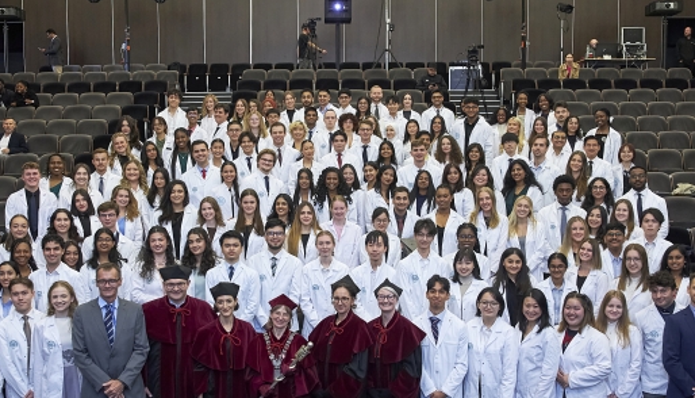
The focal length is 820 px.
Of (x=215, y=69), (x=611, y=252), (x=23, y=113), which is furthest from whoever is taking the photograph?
(x=215, y=69)

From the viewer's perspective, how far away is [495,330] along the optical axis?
5715 millimetres

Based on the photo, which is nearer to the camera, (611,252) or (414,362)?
(414,362)

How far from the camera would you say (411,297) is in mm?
6696

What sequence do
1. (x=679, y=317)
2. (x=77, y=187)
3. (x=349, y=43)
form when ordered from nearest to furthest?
(x=679, y=317) → (x=77, y=187) → (x=349, y=43)

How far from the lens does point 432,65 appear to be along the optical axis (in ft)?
53.8

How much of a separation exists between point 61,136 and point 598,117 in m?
7.52

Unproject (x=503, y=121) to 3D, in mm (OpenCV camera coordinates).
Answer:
(2097, -1043, 11154)

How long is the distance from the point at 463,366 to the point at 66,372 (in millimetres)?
2787

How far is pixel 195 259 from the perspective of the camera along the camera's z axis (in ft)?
21.2

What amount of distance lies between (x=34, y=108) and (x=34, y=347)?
8.81m

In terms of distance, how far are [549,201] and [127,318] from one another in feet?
16.2

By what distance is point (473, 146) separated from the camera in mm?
9206

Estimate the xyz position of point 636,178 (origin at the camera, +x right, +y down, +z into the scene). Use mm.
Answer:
(2858, -205, 8250)

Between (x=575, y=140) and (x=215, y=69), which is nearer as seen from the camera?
(x=575, y=140)

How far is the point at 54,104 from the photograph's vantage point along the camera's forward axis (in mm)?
13763

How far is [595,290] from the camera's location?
6.53 metres

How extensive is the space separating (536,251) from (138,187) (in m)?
4.13

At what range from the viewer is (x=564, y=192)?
7.90m

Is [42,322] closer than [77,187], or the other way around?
[42,322]

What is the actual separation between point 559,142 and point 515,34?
1138cm

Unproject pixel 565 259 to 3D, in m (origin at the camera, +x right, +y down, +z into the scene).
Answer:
(1.67, 0.46, 6.34)

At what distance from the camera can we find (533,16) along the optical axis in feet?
66.1
